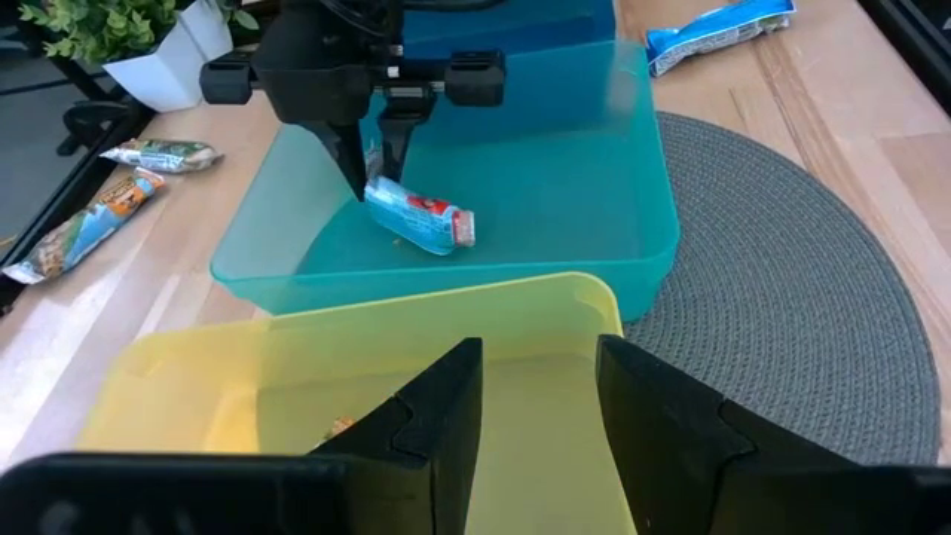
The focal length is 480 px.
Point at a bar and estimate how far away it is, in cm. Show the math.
Pixel: (419, 220)
Opposite edges: (364, 197), (474, 241)
Size in pixels = sqrt((474 - 364)**2 + (241 - 197)**2) = 118 px
Physical size ~ 8.0 cm
Distance = focal length * physical size / size in pixels = 480 * 8.0 / 118 = 32.5 cm
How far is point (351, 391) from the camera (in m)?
0.286
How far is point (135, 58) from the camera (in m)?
0.488
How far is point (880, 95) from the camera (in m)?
0.336
